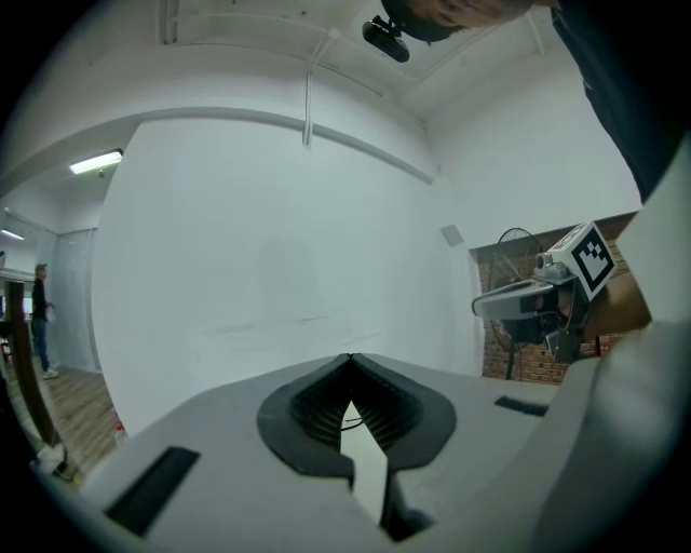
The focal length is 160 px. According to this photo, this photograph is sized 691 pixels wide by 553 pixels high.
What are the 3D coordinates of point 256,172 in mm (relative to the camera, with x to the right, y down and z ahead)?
(-428, -485, 641)

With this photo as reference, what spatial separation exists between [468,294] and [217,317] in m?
1.749

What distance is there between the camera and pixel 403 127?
1278mm

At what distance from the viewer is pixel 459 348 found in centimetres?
131.8

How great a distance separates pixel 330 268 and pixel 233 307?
0.456 metres

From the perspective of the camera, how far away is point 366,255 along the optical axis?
2.937 feet

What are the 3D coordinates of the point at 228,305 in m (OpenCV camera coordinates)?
(-0.457, 0.119, 0.544)

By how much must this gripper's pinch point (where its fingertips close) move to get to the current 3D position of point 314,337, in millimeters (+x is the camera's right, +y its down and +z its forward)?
(-152, 231, 589)

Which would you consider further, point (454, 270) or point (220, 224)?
point (454, 270)

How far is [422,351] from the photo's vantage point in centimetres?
104.9

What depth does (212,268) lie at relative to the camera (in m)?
0.526

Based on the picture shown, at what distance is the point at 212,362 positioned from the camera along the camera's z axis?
47.8 cm

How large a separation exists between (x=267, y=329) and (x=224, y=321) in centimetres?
17.4

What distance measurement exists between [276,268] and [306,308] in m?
0.214

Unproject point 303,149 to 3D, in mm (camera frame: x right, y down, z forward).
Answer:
(-243, -710, 779)

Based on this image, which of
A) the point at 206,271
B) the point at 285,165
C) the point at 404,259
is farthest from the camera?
the point at 404,259

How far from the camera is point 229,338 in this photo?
0.529 metres

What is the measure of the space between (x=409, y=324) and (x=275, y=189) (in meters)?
1.093

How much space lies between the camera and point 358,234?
0.887 m

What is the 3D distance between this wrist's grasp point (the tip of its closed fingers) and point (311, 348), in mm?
659

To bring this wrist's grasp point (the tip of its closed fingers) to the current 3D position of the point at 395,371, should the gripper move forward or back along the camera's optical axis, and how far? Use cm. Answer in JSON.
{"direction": "back", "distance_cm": 3.1}

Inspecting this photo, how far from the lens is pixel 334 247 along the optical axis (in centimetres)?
80.2

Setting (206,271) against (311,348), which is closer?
(206,271)

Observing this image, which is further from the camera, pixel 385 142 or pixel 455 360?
pixel 455 360

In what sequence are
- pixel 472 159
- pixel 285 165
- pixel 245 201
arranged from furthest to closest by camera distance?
pixel 472 159 > pixel 285 165 > pixel 245 201

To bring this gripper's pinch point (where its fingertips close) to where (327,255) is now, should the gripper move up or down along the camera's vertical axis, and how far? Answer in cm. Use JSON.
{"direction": "up", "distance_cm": 14.5}

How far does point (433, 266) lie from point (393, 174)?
797 mm
